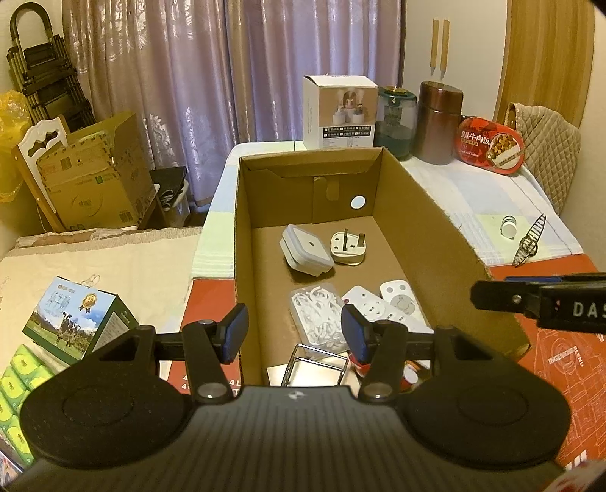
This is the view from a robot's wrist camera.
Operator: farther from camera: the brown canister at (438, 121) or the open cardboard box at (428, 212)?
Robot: The brown canister
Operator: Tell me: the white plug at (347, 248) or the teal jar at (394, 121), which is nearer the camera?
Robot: The white plug
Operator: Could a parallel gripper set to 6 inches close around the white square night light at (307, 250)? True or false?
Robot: True
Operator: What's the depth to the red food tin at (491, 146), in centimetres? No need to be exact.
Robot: 57 centimetres
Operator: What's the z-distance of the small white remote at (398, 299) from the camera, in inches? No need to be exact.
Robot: 13 inches
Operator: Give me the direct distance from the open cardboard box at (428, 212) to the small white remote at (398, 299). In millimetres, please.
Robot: 111 millimetres
